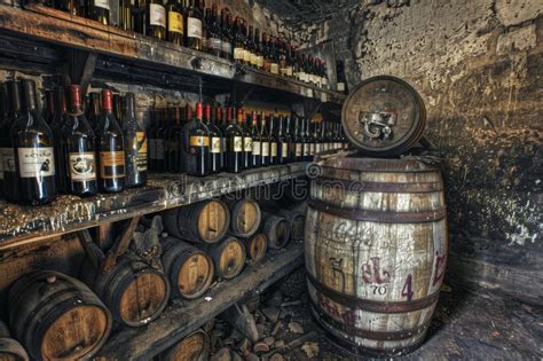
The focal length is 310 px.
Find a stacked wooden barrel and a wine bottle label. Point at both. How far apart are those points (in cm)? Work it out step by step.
Stacked wooden barrel: at (376, 250), depth ≈ 117.7 cm
Wine bottle label: at (141, 151), depth ≈ 102.6 cm
Offset across the image ≈ 90.4 cm
Depth offset = 117.7 - 102.6 = 15.1 cm
Straight-line distance = sqrt(offset across the image^2 + depth offset^2) = sqrt(90.4^2 + 15.1^2) = 91.7 cm
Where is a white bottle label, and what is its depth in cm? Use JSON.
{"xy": [36, 162], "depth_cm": 77.1}
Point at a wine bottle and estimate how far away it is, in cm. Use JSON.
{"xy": [33, 151], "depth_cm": 76.9}
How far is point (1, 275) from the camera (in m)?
1.071
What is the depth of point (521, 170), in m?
1.745
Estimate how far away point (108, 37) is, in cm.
88.0
